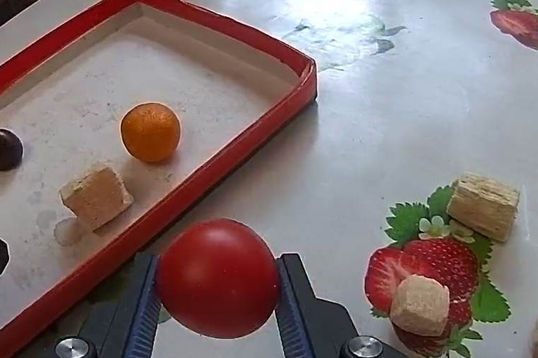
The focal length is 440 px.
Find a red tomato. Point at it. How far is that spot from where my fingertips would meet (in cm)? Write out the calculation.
Where the fingertips would meet: pixel (217, 273), depth ≈ 12.9 cm
Red tomato: pixel (216, 278), depth ≈ 9.9 cm
Forward = object depth − fingertip depth = 9.9 − 12.9 = -3.0 cm
Right of the fingertips ≈ -0.1 cm
Down from the fingertips ≈ -0.7 cm
Total distance = √(forward² + right² + down²) = √((-3.0)² + (-0.1)² + (-0.7)²) = 3.1 cm
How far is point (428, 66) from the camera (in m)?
0.276
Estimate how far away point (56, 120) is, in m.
0.303
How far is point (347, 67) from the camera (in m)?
0.289
